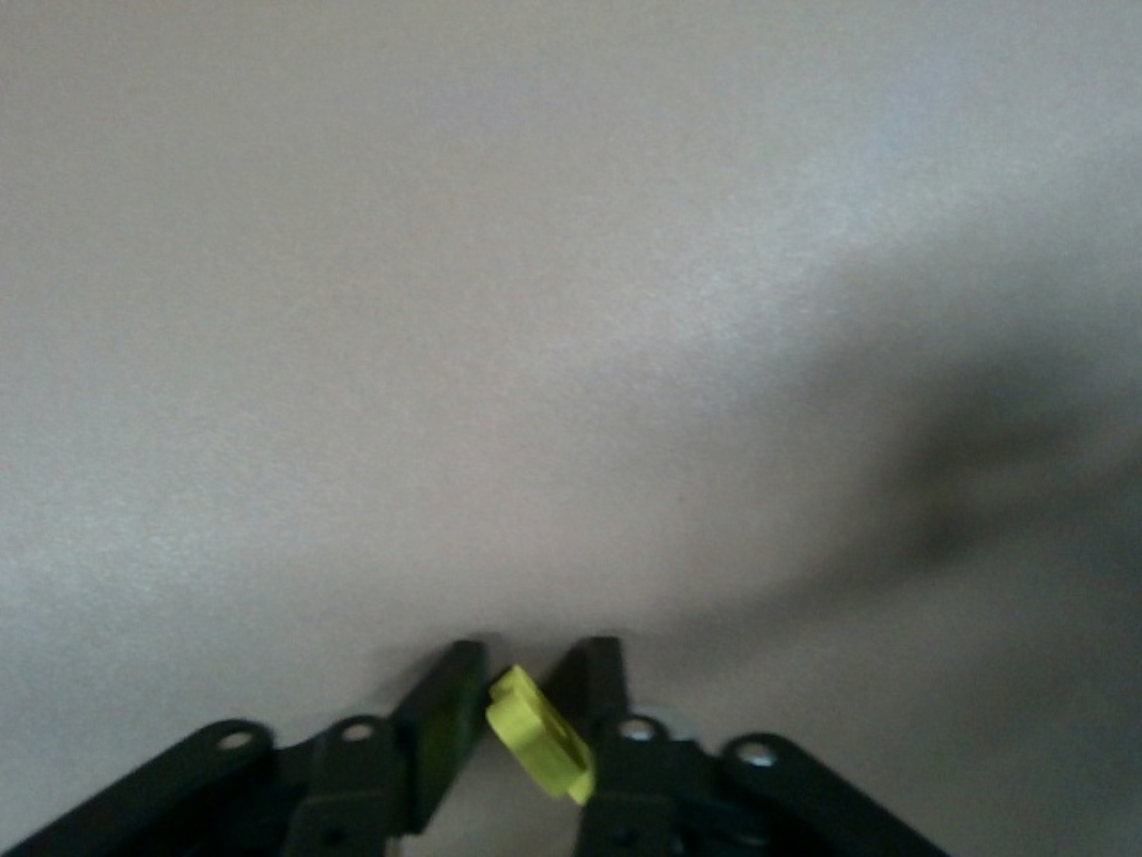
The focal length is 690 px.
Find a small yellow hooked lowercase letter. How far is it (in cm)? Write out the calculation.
Location: (532, 731)
Opposite edges: (517, 760), (565, 720)
Size in pixels = √((565 − 517)² + (760 − 720)²) = 62 px
True size ≈ 1.3 cm
Depth = focal length × true size / size in pixels = 690 × 1.3 / 62 = 14.5 cm
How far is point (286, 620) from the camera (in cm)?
15.2
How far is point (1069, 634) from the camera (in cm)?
16.6
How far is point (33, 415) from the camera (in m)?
0.15
